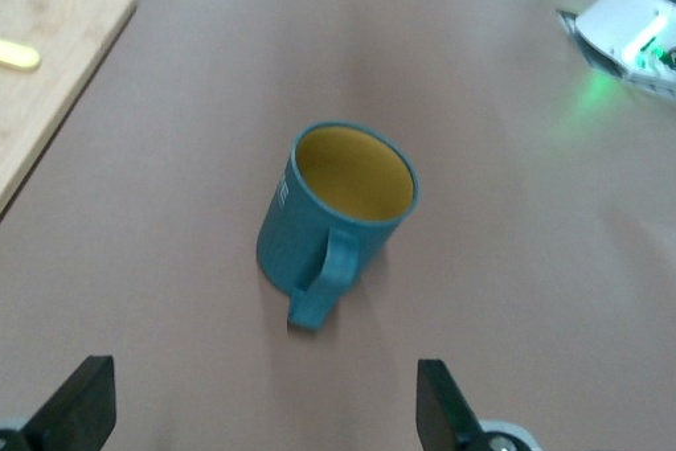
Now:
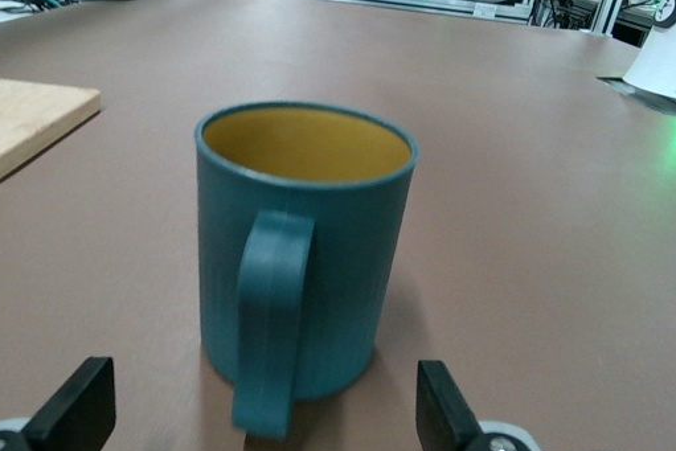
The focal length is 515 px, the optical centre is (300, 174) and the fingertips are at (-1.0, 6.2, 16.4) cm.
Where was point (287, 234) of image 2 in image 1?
[347, 248]
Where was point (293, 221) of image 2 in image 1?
[349, 237]
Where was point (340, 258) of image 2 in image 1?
[365, 251]
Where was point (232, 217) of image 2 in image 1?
[311, 223]
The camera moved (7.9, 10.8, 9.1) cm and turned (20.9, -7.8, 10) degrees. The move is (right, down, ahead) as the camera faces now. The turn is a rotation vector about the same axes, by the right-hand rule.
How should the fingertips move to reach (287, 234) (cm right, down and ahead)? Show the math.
Same point in image 1: (347, 248)
Lens distortion: small
With the camera's turn undone = (347, 248) rotated by (-20.9, 7.8, -10) degrees = (463, 446)
Parallax in y = 446 - 234 = 212 px
Pixels from centre = 446 - 174 = 272 px
Depth = (focal length × move down - pixels from centre × move ahead) / parallax = (515 × 10.8 - 272 × 9.1) / 212 = (5562 - 2475.2) / 212 = 3086.8 / 212 = 14.6 cm
Right of the camera = (x - centre x) × depth / focal length = (287 - 300) × 14.6 / 515 = -0.4 cm
Down from the camera = (y - centre y) × depth / focal length = (234 - 174) × 14.6 / 515 = 1.7 cm
Offset = (right, down, depth) - fingertips = (-0.4, 1.7, 14.6) - (-1.0, 6.2, 16.4) = (0.6, -4.5, -1.8) cm
Between the fingers? no
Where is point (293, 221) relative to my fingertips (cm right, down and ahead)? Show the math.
Same point in image 1: (349, 237)
Lens distortion: small
With the camera's turn undone = (349, 237) rotated by (-20.9, 7.8, -10) degrees = (462, 432)
Parallax in y = 432 - 221 = 211 px
Pixels from centre = 432 - 174 = 258 px
Depth = (focal length × move down - pixels from centre × move ahead) / parallax = (515 × 10.8 - 258 × 9.1) / 211 = (5562 - 2347.8) / 211 = 3214.2 / 211 = 15.2 cm
Right of the camera = (x - centre x) × depth / focal length = (293 - 300) × 15.2 / 515 = -0.2 cm
Down from the camera = (y - centre y) × depth / focal length = (221 - 174) × 15.2 / 515 = 1.4 cm
Offset = (right, down, depth) - fingertips = (-0.2, 1.4, 15.2) - (-1.0, 6.2, 16.4) = (0.8, -4.8, -1.2) cm
Between the fingers? no
